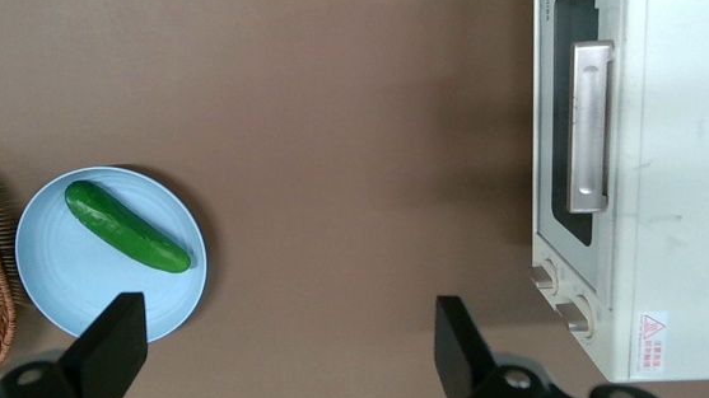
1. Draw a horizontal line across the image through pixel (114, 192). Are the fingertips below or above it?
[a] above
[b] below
b
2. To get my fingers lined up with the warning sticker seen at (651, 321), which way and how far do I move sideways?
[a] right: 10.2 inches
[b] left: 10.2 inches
a
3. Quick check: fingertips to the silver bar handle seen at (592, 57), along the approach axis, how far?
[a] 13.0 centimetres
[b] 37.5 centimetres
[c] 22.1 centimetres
c
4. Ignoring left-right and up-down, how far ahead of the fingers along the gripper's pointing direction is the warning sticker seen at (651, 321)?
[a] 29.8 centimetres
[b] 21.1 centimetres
b
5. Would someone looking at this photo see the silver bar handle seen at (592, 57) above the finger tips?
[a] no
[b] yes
b
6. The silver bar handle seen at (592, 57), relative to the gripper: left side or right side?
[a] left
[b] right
b
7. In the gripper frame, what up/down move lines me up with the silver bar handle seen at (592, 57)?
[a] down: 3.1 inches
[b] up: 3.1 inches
b
